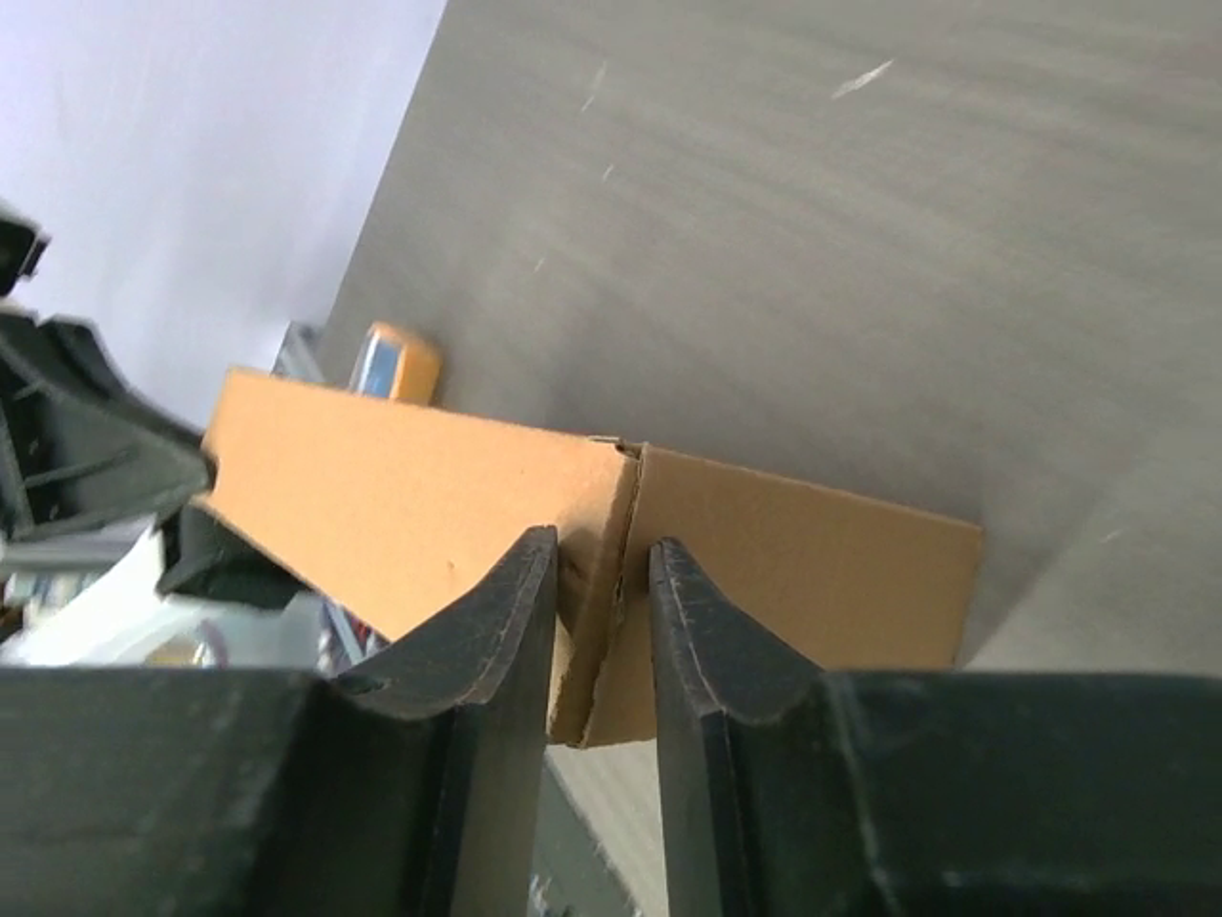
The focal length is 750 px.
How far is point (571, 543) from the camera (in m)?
0.145
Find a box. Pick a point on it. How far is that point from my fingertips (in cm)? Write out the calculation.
Where the fingertips would meet: at (599, 548), depth ≈ 14.9 cm
Box: at (388, 501), depth ≈ 20.1 cm
Forward = object depth - fingertip depth = 20.1 - 14.9 = 5.2 cm
Right of the fingertips ≈ -5.8 cm
Down from the fingertips ≈ -0.6 cm
Straight-line distance = sqrt(forward^2 + right^2 + down^2) = sqrt(5.2^2 + (-5.8)^2 + (-0.6)^2) = 7.8 cm
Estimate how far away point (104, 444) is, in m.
0.317
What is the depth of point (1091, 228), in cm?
25.2
